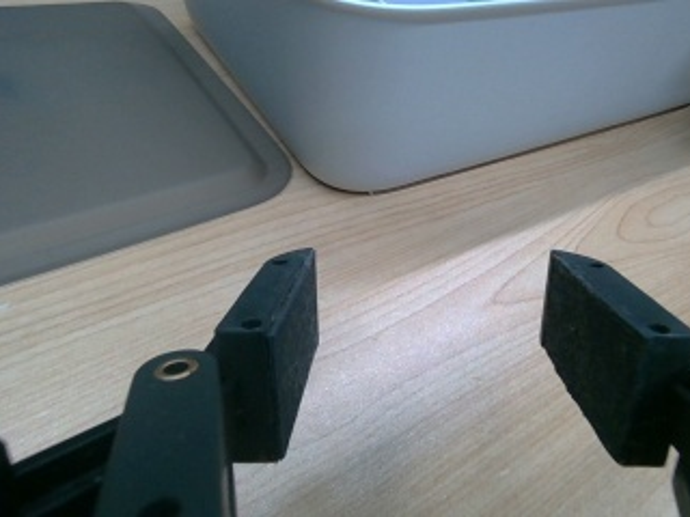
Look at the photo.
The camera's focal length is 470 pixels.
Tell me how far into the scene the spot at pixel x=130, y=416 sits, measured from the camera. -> 2.4 in
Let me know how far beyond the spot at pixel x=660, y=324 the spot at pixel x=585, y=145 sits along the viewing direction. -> 7.0 in
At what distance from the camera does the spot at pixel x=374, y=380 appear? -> 5.5 in
